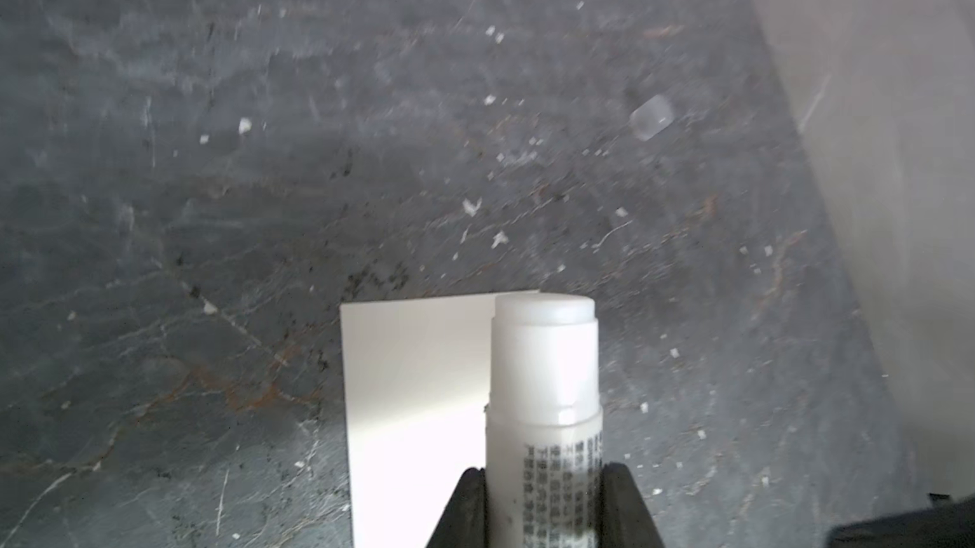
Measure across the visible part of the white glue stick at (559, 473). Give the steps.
Physical span ≈ 2.2 cm
Edges: (486, 473), (599, 474)
Span in the image = sqrt((599 - 486)^2 + (474 - 473)^2) = 113 px
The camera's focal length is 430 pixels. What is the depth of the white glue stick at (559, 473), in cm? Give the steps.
Depth = focal length * physical span / span in the image = 430 * 2.2 / 113 = 8.4 cm
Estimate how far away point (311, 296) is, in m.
0.190
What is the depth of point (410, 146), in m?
0.238
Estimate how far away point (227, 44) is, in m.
0.199
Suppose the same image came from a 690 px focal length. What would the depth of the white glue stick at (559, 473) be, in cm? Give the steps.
Depth = focal length * physical span / span in the image = 690 * 2.2 / 113 = 13.4 cm
